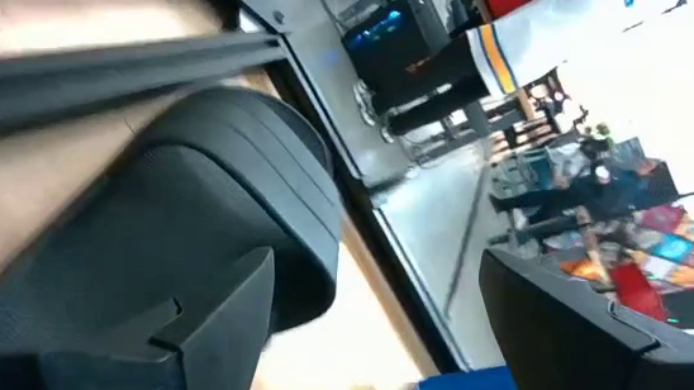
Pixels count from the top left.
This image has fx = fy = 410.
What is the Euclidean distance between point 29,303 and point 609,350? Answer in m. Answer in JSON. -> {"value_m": 0.136}
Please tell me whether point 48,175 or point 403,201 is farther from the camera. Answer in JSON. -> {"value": "point 403,201"}
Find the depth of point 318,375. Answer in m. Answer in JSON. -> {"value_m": 0.216}
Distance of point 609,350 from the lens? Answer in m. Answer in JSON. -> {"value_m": 0.062}
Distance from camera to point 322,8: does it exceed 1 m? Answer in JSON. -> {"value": true}
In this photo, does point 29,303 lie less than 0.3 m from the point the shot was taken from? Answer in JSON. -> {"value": true}
